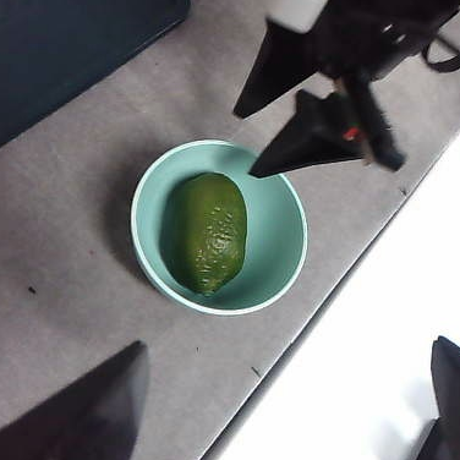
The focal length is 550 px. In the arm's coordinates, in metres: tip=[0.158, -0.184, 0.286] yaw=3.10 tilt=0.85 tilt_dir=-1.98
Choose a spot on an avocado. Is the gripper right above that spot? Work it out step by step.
Avocado: at (211, 231)
Spot straight below the gripper: (131, 429)
Gap right in the image ≈ 0.030 m
Gap up in the image ≈ 0.119 m
Image right, in the arm's axes = (cos(yaw), sin(yaw)) = (cos(3.10), sin(3.10)) = (-0.999, 0.042)
Image up, in the arm's axes = (-sin(yaw), cos(yaw)) = (-0.042, -0.999)
Move = gap right * image right + gap up * image up = 0.030 * (-0.999, 0.042) + 0.119 * (-0.042, -0.999) = (-0.035, -0.118) m
Goal = tip + move = (0.158, -0.184) + (-0.035, -0.118) = (0.123, -0.302) m
Length of the move = sqrt((-0.035)^2 + (-0.118)^2) = 0.123 m
Lined up (within 0.02 m)? 0.123 >= 0.02, so no
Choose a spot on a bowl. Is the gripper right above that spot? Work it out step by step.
Bowl: at (277, 213)
Spot straight below the gripper: (131, 429)
Gap right in the image ≈ 0.083 m
Gap up in the image ≈ 0.149 m
Image right, in the arm's axes = (cos(yaw), sin(yaw)) = (cos(3.10), sin(3.10)) = (-0.999, 0.042)
Image up, in the arm's axes = (-sin(yaw), cos(yaw)) = (-0.042, -0.999)
Move = gap right * image right + gap up * image up = 0.083 * (-0.999, 0.042) + 0.149 * (-0.042, -0.999) = (-0.089, -0.145) m
Goal = tip + move = (0.158, -0.184) + (-0.089, -0.145) = (0.069, -0.329) m
Length of the move = sqrt((-0.089)^2 + (-0.145)^2) = 0.170 m
Lined up (within 0.02 m)? 0.170 >= 0.02, so no
